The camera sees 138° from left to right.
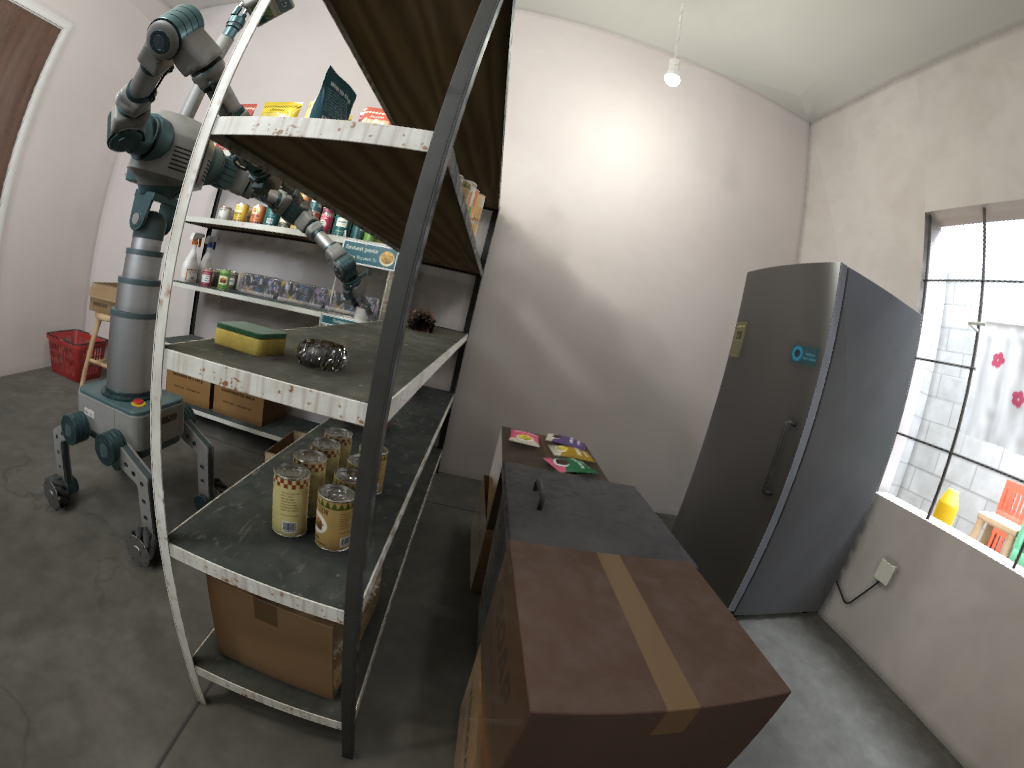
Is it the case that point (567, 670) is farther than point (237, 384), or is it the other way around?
point (237, 384)

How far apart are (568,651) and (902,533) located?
59.03 inches

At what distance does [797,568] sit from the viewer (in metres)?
1.21

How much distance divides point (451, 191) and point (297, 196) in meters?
0.52

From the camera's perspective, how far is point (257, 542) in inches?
21.50

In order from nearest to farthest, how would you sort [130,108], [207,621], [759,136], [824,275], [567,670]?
[567,670] < [130,108] < [207,621] < [824,275] < [759,136]

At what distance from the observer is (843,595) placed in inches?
47.18

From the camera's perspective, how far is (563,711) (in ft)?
1.08

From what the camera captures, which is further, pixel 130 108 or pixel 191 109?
pixel 191 109

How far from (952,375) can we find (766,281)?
8.679 feet

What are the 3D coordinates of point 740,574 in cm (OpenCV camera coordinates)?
(78.6, 65.5, 122.0)

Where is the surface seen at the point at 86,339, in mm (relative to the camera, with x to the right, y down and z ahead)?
(-2711, -284, 1737)

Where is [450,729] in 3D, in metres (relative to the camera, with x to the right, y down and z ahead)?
(-0.128, 0.720, 0.678)

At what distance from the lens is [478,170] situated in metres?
1.36

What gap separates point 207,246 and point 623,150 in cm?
216.5

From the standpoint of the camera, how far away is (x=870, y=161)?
1.37 meters

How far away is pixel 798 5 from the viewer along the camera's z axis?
101.8cm

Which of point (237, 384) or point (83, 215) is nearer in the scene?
point (237, 384)

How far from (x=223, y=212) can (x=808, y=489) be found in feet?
8.49

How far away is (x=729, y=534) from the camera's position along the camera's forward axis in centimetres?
133.8

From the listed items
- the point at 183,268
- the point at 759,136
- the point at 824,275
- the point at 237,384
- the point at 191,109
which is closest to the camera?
the point at 237,384

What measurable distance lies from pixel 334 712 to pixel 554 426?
1.67 metres

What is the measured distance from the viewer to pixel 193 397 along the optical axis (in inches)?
65.39
